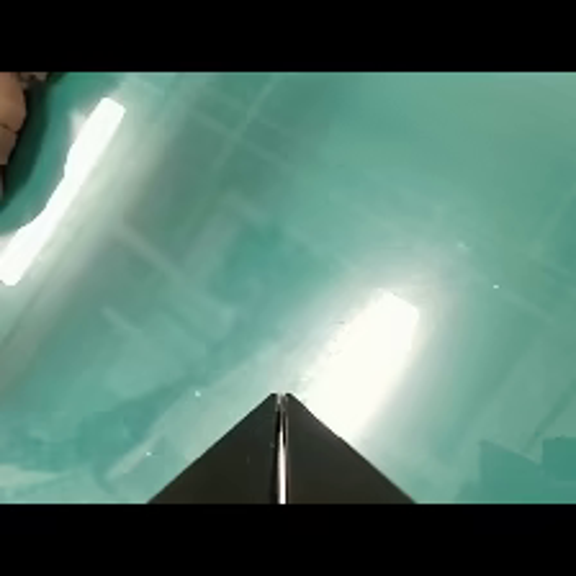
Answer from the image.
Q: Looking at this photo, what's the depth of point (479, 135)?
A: 38.3 centimetres.
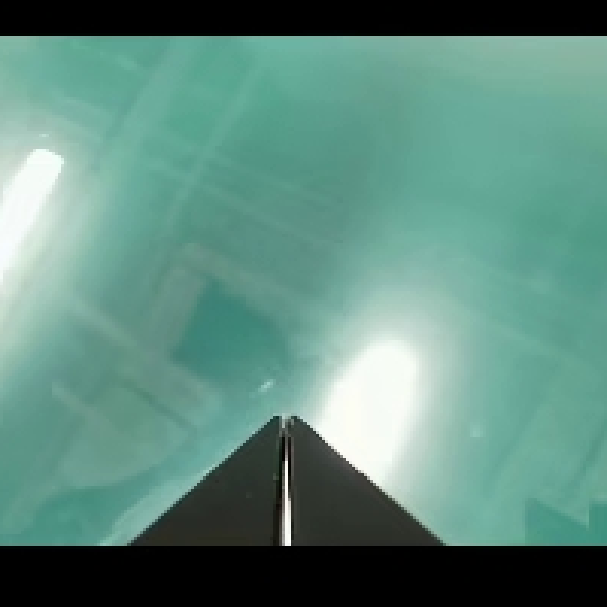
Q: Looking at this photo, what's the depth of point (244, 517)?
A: 11.2 centimetres.
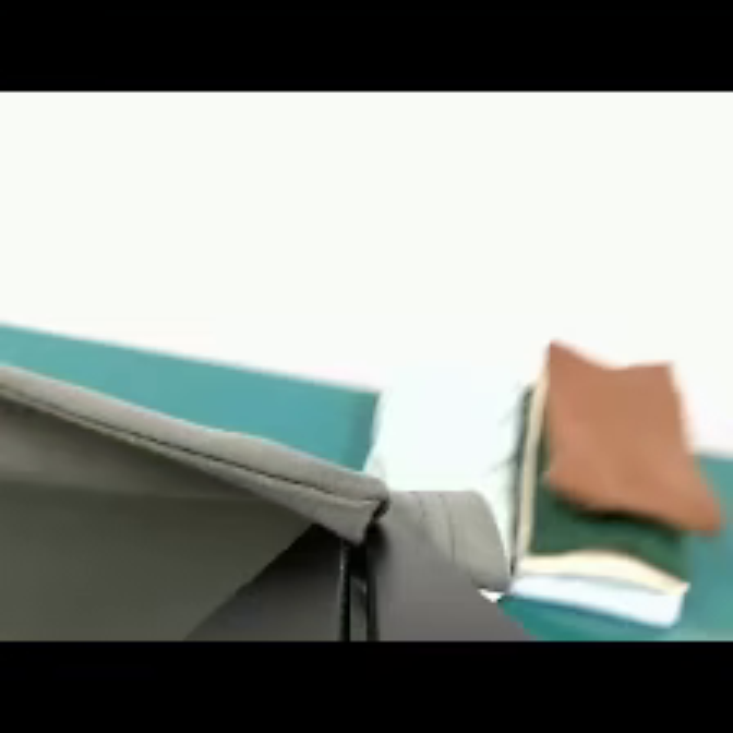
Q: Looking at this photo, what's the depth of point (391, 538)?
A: 14.2 centimetres.
